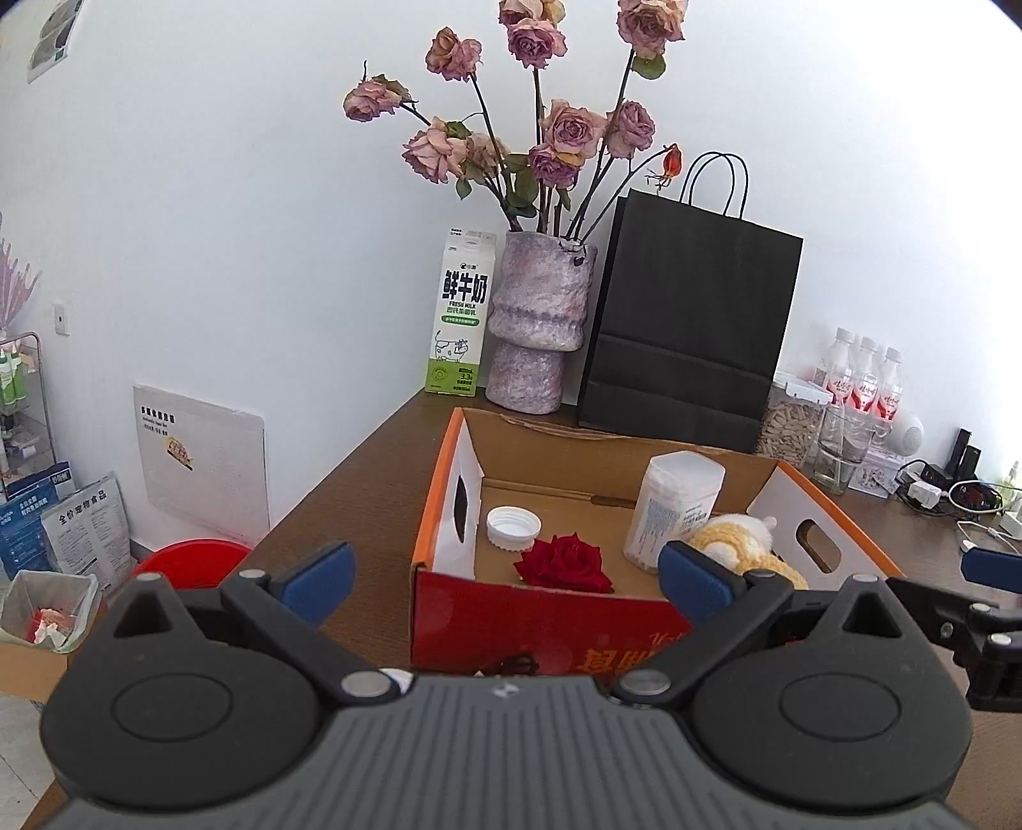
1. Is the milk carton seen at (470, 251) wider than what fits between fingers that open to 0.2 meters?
no
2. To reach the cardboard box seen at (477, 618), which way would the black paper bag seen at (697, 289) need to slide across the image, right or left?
left
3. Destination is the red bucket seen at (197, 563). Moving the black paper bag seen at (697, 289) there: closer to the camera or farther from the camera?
farther
